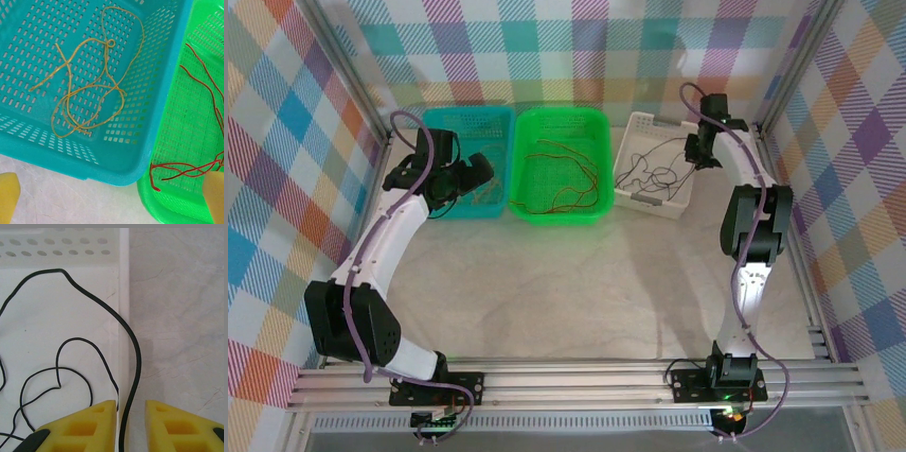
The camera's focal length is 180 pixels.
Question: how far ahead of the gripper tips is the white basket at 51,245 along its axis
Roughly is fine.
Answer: ~10 centimetres

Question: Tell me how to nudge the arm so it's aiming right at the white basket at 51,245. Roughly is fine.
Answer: left: 7 centimetres and up: 8 centimetres

